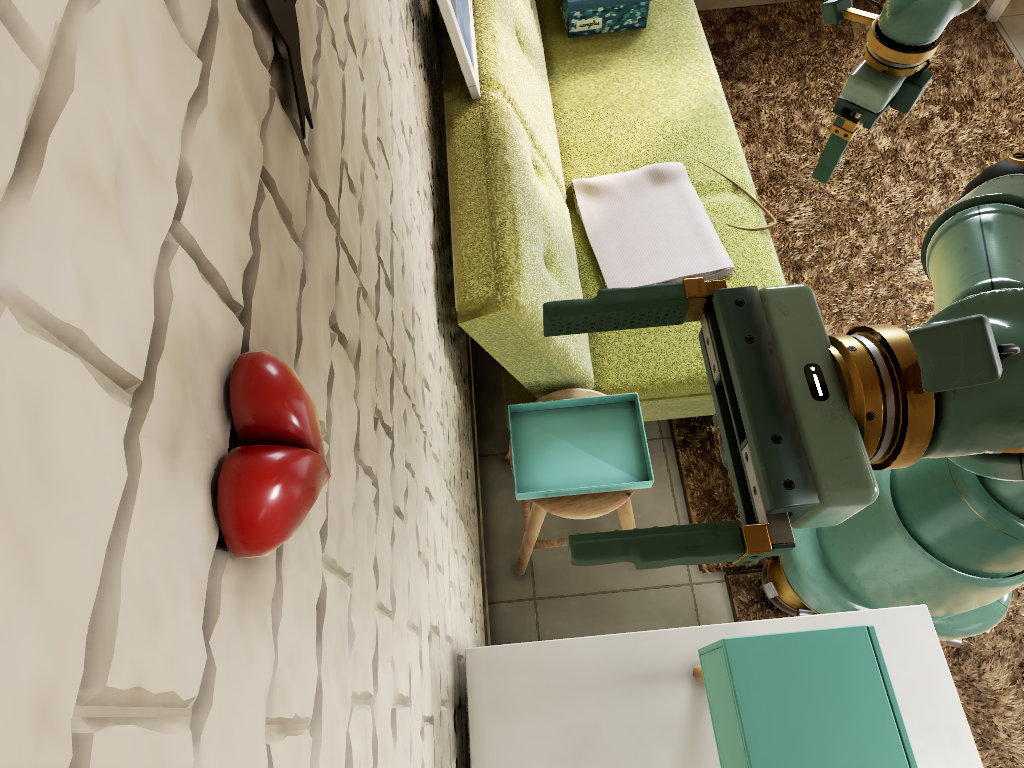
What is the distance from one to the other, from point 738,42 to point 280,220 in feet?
8.932

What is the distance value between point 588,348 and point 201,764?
1374 millimetres

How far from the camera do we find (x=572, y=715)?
924 millimetres

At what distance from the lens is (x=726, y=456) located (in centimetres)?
33.4

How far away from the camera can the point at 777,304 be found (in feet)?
1.050

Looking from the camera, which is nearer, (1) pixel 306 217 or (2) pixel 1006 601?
(1) pixel 306 217

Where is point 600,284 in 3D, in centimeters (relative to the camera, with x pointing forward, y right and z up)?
(168.4, 22.4, 25.2)

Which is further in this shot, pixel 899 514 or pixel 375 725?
pixel 899 514

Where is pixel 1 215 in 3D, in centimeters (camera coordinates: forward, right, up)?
(18.0, -13.8, 4.6)

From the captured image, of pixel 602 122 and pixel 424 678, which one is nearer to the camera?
pixel 424 678

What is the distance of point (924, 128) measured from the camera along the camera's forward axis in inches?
92.50

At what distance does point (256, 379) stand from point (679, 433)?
1699 mm

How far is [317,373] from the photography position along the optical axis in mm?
445

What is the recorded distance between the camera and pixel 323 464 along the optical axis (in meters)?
0.330

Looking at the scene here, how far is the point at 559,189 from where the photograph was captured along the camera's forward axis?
1750 millimetres

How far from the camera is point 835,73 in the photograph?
2494mm

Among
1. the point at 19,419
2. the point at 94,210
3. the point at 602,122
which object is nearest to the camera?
the point at 19,419

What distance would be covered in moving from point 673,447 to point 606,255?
57.9 centimetres

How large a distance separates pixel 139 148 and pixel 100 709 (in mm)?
192

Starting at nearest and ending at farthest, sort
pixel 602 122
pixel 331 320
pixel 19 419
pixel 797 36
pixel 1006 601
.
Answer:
pixel 19 419
pixel 331 320
pixel 1006 601
pixel 602 122
pixel 797 36

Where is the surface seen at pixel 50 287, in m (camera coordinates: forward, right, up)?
(0.193, -0.134, 0.028)

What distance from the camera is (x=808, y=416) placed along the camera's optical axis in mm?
294

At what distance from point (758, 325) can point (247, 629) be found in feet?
0.897
